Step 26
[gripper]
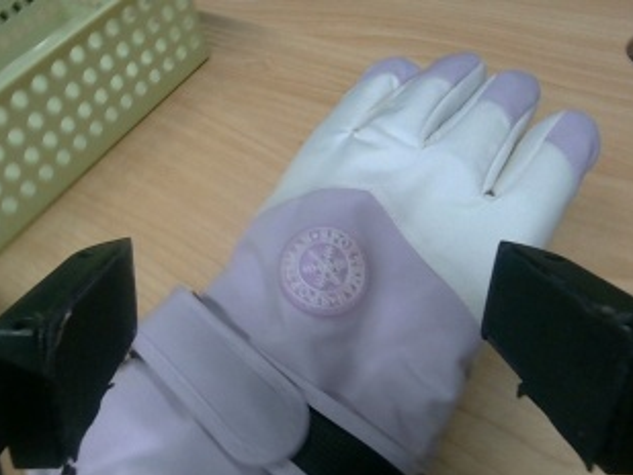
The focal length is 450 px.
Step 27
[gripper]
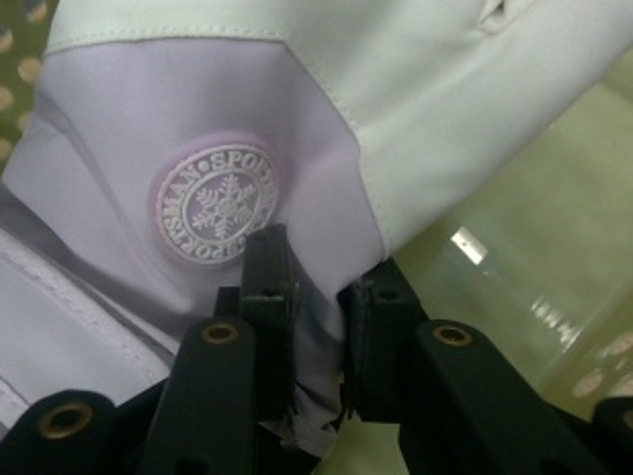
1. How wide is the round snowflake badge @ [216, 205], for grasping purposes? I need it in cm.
2.6 cm
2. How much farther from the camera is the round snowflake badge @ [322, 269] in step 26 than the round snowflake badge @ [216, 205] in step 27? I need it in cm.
5.4 cm
